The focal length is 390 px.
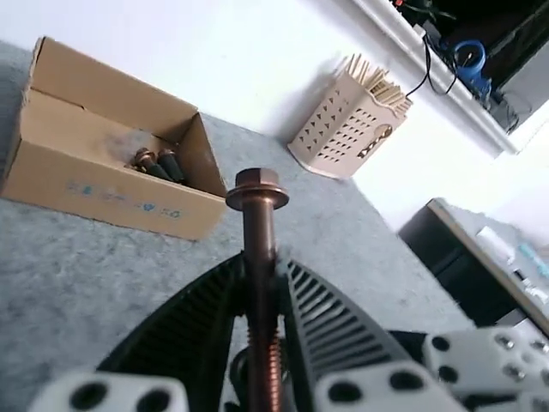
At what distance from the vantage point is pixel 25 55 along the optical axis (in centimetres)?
38.4

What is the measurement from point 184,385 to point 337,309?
4.1 cm

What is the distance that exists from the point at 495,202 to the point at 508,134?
1.737 ft

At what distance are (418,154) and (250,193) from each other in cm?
97.5

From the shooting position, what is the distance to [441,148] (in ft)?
3.43

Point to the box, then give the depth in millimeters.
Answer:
(104, 196), 270 millimeters

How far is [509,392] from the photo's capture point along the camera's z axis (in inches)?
4.27

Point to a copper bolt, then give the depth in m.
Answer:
(258, 258), 0.116 m

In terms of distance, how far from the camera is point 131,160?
1.187 ft

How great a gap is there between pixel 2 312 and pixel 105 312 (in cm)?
5.3

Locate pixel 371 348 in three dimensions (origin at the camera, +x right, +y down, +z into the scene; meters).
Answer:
(0.022, 0.031, 0.086)

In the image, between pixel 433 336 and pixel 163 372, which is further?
pixel 433 336

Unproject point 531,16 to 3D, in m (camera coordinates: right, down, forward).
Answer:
(0.703, -0.516, 1.047)

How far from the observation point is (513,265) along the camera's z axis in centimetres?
122.6

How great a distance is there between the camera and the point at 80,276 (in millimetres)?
241

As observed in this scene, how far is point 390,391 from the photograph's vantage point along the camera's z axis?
2.85 inches

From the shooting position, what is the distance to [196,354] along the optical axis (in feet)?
0.29

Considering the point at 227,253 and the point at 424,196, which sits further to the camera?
the point at 424,196

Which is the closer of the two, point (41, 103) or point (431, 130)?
point (41, 103)
